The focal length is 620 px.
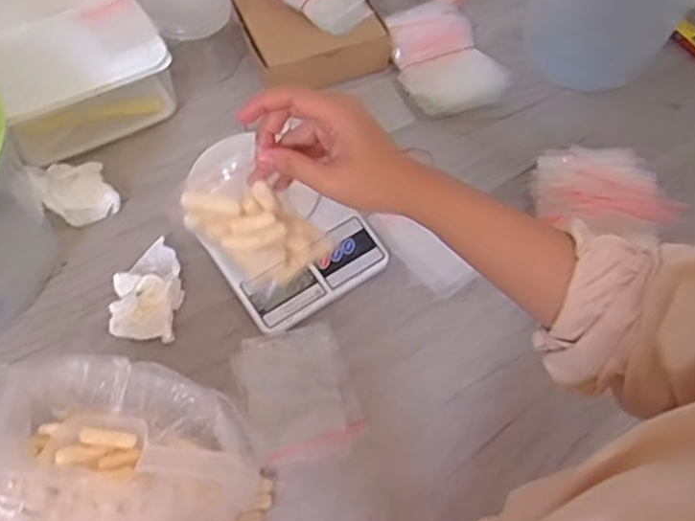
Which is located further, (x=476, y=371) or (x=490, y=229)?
(x=476, y=371)

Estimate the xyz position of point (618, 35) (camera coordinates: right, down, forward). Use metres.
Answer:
(0.375, -0.311, 0.838)

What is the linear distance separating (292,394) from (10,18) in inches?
21.27

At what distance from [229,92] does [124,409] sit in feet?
1.278

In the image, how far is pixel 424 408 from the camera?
0.574m

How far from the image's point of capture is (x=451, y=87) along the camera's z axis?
747 mm

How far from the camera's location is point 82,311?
61.0 centimetres

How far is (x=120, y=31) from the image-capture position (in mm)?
661

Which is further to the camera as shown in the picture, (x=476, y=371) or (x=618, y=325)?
(x=476, y=371)

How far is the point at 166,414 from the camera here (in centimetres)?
47.8

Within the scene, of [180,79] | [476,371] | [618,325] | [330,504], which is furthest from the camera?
[180,79]

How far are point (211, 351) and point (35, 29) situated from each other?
0.387 metres

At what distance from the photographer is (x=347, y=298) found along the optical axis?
61.8cm

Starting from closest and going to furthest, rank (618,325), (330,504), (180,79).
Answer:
(618,325)
(330,504)
(180,79)

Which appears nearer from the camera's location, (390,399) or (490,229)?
(490,229)

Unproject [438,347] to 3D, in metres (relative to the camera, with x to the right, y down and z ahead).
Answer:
(0.088, 0.084, 0.605)

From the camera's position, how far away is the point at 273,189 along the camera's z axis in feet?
1.389

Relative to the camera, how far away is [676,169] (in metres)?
0.785

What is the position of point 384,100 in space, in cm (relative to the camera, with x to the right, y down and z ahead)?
(4.4, -18.8, 71.9)

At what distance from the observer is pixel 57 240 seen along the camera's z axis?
2.099ft

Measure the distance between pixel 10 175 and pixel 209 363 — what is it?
26.8cm

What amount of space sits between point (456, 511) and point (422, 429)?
2.85 inches

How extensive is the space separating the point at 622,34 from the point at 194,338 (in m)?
0.692
